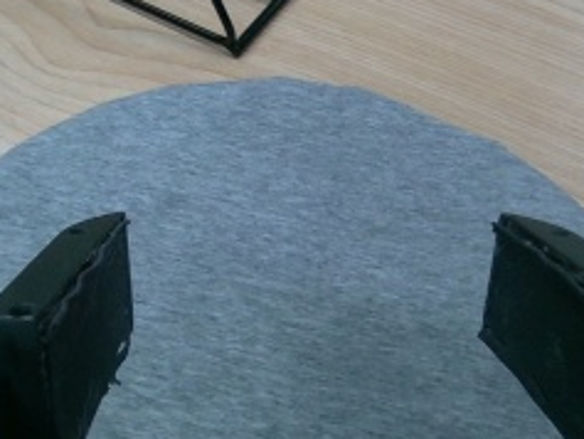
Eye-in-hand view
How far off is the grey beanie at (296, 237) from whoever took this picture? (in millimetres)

157 mm.

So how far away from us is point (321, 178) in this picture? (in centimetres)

16.7 cm.

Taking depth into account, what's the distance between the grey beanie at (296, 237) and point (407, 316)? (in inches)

1.5 in.

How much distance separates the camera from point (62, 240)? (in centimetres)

8.4 cm.

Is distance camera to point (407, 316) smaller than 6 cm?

No.

